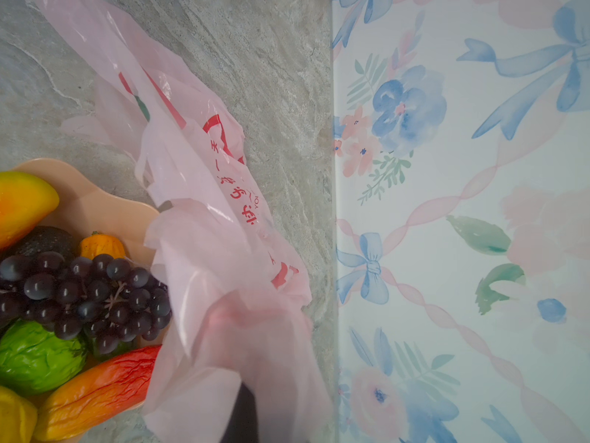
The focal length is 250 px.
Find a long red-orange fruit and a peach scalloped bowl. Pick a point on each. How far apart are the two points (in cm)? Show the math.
Long red-orange fruit: pixel (104, 391), depth ≈ 22.5 cm
Peach scalloped bowl: pixel (89, 209), depth ≈ 25.9 cm
Difference across the image ≈ 16.0 cm
Depth difference = 25.9 - 22.5 = 3.4 cm
Distance = √(difference across the image² + depth difference²) = √(16.0² + 3.4²) = 16.4 cm
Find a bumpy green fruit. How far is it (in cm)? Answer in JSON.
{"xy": [38, 360], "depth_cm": 20.8}
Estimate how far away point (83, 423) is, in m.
0.218
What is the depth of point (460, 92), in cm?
42.3
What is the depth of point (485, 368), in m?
0.397
